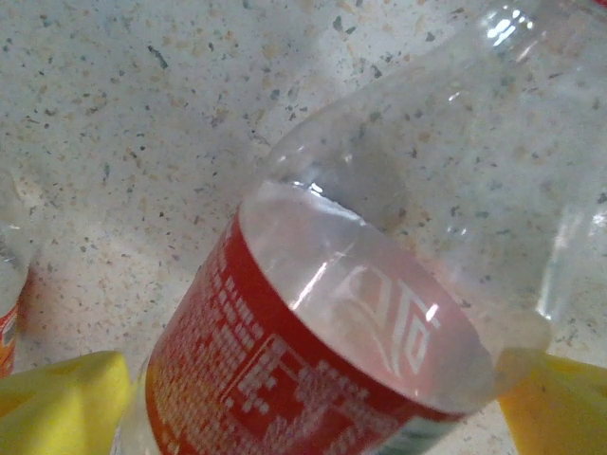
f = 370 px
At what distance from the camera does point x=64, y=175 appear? ~13.0 centimeters
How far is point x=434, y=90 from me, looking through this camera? ~9.3 centimeters
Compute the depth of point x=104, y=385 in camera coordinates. ~8.4 centimeters
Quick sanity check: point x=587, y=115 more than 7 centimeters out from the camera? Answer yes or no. yes
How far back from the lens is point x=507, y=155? ~9.3 centimeters
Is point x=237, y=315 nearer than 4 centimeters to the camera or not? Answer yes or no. no
